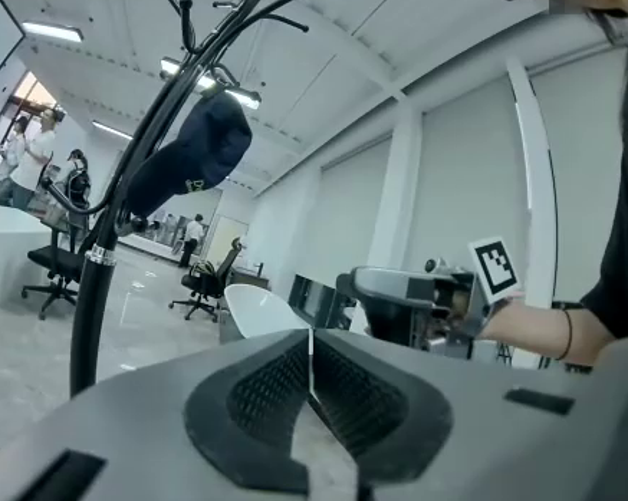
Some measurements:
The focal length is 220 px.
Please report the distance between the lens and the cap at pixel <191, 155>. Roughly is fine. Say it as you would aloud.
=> Twenty-eight centimetres
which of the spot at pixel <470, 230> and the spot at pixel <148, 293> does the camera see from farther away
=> The spot at pixel <148, 293>
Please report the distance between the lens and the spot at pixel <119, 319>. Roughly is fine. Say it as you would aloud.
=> One hundred seventy-four centimetres
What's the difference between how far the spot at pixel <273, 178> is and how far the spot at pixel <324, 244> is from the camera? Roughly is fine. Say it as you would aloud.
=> One hundred thirty-nine centimetres
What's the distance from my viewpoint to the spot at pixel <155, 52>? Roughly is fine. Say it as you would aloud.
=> One hundred sixty-five centimetres
